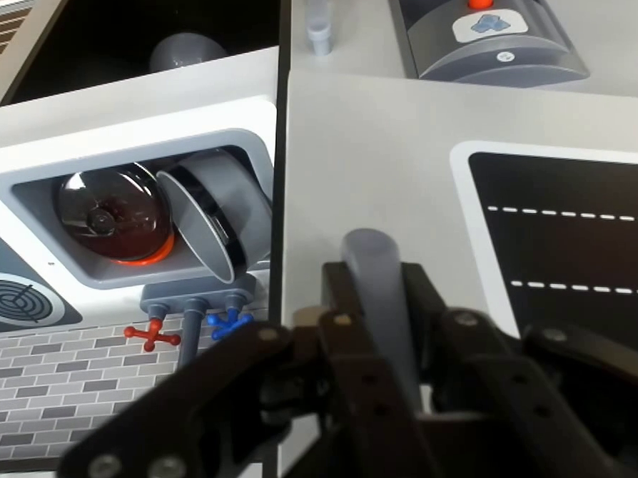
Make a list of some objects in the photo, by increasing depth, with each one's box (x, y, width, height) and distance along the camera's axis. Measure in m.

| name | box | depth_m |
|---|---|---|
| gray round object | [156, 149, 115, 134] | 0.440 |
| gray round object | [149, 32, 79, 40] | 0.820 |

